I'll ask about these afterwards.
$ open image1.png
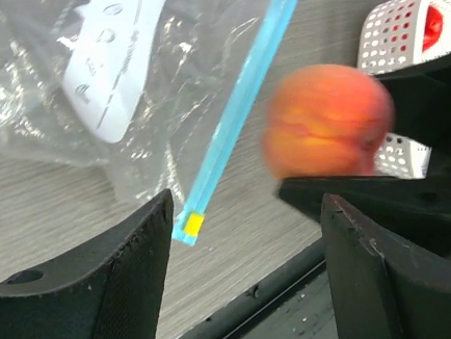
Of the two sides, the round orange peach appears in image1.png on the right.
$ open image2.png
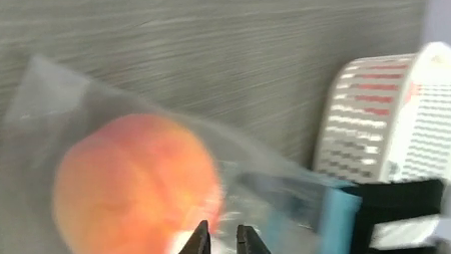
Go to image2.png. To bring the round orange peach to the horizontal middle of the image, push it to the right.
